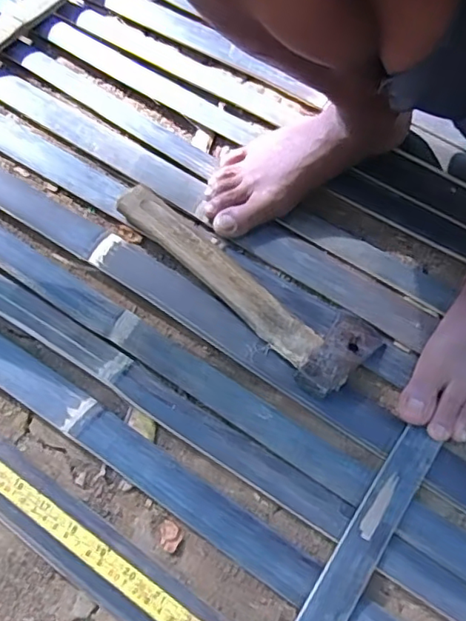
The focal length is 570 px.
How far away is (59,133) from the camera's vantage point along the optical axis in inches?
23.68

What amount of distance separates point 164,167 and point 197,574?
1.275 feet

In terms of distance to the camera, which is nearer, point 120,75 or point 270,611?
point 270,611

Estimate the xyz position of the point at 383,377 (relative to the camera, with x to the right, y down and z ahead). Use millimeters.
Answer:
(134, 59, 510)

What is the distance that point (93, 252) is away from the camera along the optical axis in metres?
0.530

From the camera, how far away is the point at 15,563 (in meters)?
0.423

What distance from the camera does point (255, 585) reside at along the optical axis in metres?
0.428

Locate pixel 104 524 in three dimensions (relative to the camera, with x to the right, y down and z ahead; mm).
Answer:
(-100, 165, 435)

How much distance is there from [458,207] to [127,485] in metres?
0.429

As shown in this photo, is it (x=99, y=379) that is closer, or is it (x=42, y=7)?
(x=99, y=379)

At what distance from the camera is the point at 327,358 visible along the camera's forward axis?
1.600ft

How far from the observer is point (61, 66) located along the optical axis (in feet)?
2.151

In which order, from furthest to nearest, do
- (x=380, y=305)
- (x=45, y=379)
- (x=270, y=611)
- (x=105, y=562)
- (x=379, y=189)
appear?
(x=379, y=189) > (x=380, y=305) > (x=45, y=379) > (x=270, y=611) > (x=105, y=562)

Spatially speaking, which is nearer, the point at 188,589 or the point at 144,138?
the point at 188,589

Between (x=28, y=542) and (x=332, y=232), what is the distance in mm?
391

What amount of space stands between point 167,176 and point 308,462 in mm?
315

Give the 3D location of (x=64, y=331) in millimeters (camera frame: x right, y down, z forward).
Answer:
(-149, 18, 495)

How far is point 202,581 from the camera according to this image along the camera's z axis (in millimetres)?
425

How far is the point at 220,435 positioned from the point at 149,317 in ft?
0.439

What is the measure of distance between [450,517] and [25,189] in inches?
19.64

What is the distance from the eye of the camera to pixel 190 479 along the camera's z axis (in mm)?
449

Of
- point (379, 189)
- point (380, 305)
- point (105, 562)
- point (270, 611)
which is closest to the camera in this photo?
point (105, 562)

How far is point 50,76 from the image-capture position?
0.646 m
